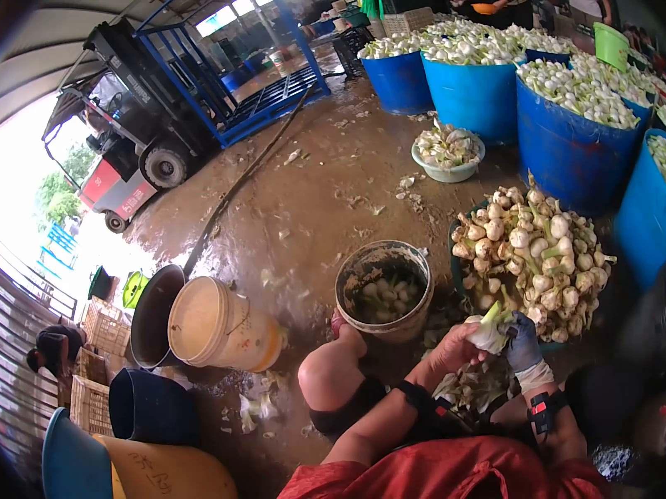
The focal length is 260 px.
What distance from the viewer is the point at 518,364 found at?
1.058 ft

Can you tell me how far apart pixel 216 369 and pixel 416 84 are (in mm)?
1877

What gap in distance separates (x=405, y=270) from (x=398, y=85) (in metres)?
1.194

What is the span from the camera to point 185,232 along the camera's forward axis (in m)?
1.645

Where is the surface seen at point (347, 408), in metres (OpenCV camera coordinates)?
(0.022, 0.264, 0.363)

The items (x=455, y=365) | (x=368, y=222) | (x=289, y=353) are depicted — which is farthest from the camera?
(x=368, y=222)

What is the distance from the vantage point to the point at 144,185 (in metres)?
2.114

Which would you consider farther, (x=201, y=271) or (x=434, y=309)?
(x=201, y=271)

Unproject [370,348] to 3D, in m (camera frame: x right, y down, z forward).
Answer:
(0.119, 0.316, 0.766)

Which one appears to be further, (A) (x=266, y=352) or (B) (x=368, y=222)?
(B) (x=368, y=222)

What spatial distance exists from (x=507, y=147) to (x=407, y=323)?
3.317 feet

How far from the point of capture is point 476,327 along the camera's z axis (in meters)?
0.362

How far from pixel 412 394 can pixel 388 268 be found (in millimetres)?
479

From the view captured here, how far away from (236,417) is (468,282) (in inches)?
38.51

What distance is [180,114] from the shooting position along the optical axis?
1.819 metres

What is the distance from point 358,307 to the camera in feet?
2.663

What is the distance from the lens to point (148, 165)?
6.392 feet

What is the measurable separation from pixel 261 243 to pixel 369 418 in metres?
1.052

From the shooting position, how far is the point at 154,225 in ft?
6.684

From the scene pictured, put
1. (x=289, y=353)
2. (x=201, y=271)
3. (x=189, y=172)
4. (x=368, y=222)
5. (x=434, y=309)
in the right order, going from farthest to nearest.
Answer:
1. (x=189, y=172)
2. (x=201, y=271)
3. (x=368, y=222)
4. (x=289, y=353)
5. (x=434, y=309)

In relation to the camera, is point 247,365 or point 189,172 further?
point 189,172

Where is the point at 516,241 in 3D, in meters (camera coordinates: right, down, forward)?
(0.429, -0.020, 0.483)

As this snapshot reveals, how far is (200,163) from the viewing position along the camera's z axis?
2.170m
